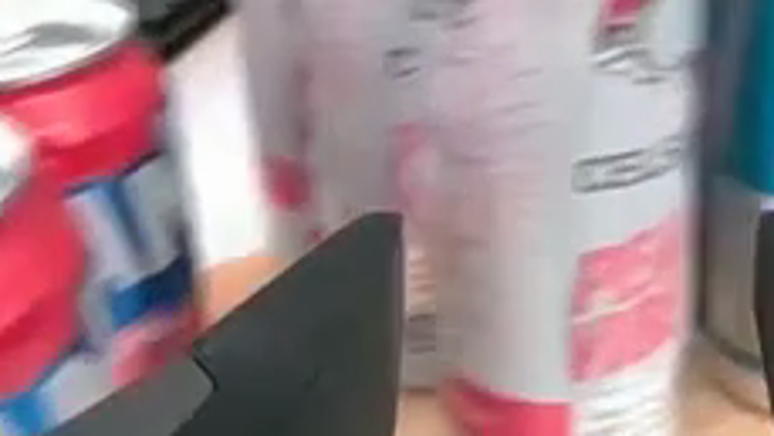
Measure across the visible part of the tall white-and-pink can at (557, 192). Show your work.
True size ≈ 5.2 cm
Edge pixels: (437, 192), (694, 192)
Size in the image = 694 - 437 = 257 px
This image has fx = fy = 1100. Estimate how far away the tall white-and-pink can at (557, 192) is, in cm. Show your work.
Depth = focal length · true size / size in the image = 1100 · 5.2 / 257 = 22.3 cm
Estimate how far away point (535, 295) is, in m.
0.220
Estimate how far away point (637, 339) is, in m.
0.228
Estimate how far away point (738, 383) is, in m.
0.291
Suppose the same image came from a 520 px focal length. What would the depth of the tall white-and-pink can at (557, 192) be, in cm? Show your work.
Depth = focal length · true size / size in the image = 520 · 5.2 / 257 = 10.5 cm
